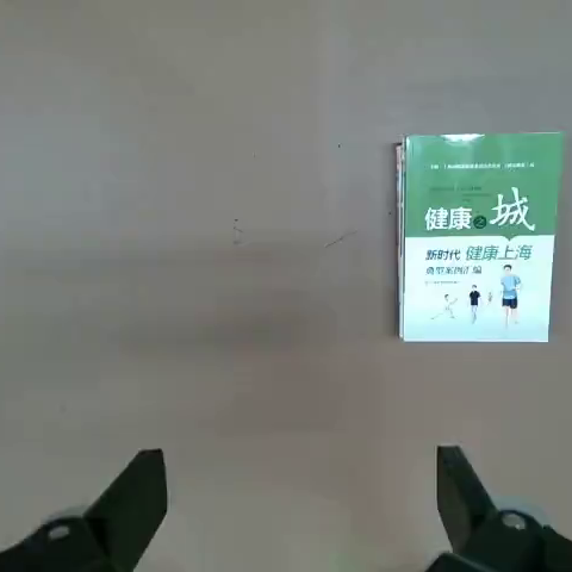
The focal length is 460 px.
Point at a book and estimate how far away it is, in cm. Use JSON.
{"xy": [478, 193], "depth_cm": 51.9}
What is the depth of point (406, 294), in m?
0.55
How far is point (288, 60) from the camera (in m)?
0.54
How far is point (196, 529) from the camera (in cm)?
66.7
